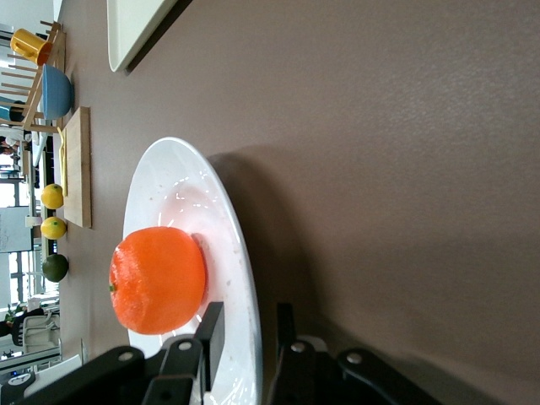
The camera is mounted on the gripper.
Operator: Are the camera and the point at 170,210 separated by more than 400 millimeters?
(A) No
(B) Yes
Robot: A
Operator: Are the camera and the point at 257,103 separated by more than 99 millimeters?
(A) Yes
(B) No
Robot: A
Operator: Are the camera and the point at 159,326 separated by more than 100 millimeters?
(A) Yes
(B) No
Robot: A
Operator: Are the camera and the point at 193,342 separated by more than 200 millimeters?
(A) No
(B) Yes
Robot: A
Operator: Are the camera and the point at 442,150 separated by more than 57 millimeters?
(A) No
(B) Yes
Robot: B
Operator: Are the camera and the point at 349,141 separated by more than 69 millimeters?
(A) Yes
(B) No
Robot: A
